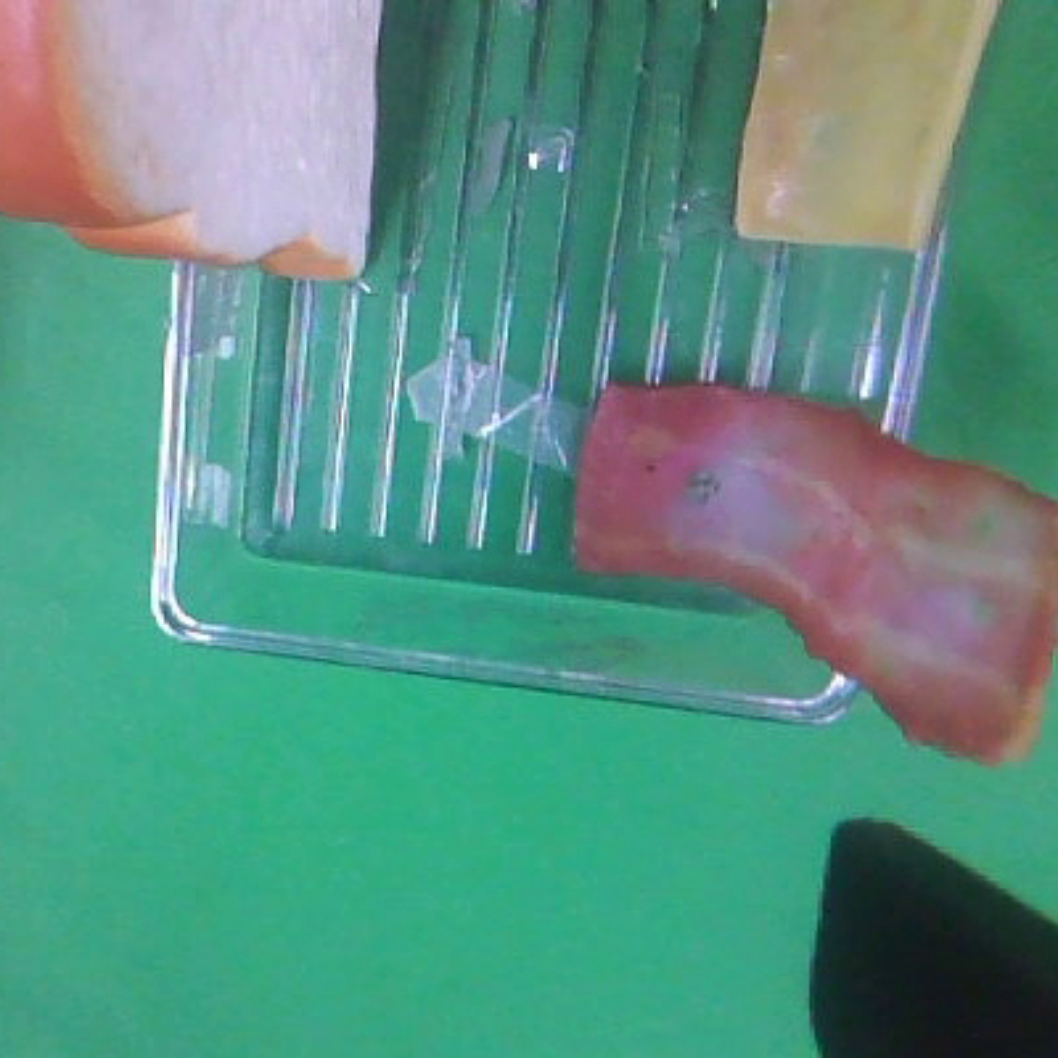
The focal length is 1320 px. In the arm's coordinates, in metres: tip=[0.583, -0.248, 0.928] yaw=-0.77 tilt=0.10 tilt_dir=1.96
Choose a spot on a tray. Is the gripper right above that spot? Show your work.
Tray: at (371, 437)
Going straight down, the gripper lands at: (402, 467)
Offset right in the picture ~ -0.008 m
Offset up in the picture ~ 0.006 m
Picture right, in the arm's axes = (cos(yaw), sin(yaw)) = (cos(-0.77), sin(-0.77)) = (0.718, -0.696)
Picture up, in the arm's axes = (-sin(yaw), cos(yaw)) = (0.696, 0.718)
Move = offset right * picture right + offset up * picture up = -0.008 * (0.718, -0.696) + 0.006 * (0.696, 0.718) = (-0.002, 0.010) m
Goal = tip + move = (0.583, -0.248) + (-0.002, 0.010) = (0.581, -0.238) m
Distance to move = sqrt((-0.002)**2 + 0.010**2) = 0.010 m
Lined up (within 0.02 m)? 0.010 < 0.02, so yes
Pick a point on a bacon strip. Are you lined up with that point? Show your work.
Bacon strip: at (916, 567)
Going straight down, the gripper lands at: (402, 467)
Offset right in the picture ~ 0.087 m
Offset up in the picture ~ 0.004 m
Picture right, in the arm's axes = (cos(yaw), sin(yaw)) = (cos(-0.77), sin(-0.77)) = (0.718, -0.696)
Picture up, in the arm's axes = (-sin(yaw), cos(yaw)) = (0.696, 0.718)
Move = offset right * picture right + offset up * picture up = 0.087 * (0.718, -0.696) + 0.004 * (0.696, 0.718) = (0.065, -0.058) m
Goal = tip + move = (0.583, -0.248) + (0.065, -0.058) = (0.648, -0.306) m
Distance to move = sqrt(0.065**2 + (-0.058)**2) = 0.087 m
Lined up (within 0.02 m)? 0.087 >= 0.02, so no
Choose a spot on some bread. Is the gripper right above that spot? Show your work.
Bread: at (194, 130)
Going straight down, the gripper lands at: (402, 467)
Offset right in the picture ~ -0.029 m
Offset up in the picture ~ 0.069 m
Picture right, in the arm's axes = (cos(yaw), sin(yaw)) = (cos(-0.77), sin(-0.77)) = (0.718, -0.696)
Picture up, in the arm's axes = (-sin(yaw), cos(yaw)) = (0.696, 0.718)
Move = offset right * picture right + offset up * picture up = -0.029 * (0.718, -0.696) + 0.069 * (0.696, 0.718) = (0.027, 0.070) m
Goal = tip + move = (0.583, -0.248) + (0.027, 0.070) = (0.610, -0.178) m
Distance to move = sqrt(0.027**2 + 0.070**2) = 0.075 m
Lined up (within 0.02 m)? 0.075 >= 0.02, so no
